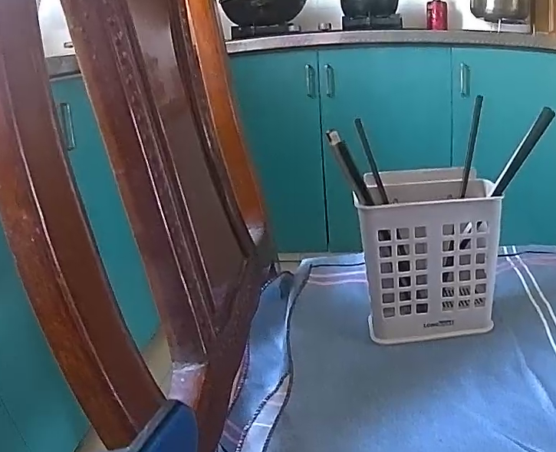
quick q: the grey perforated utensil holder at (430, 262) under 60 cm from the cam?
Yes.
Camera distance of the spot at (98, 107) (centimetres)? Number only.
29.2
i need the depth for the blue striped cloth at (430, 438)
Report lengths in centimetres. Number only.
33.4
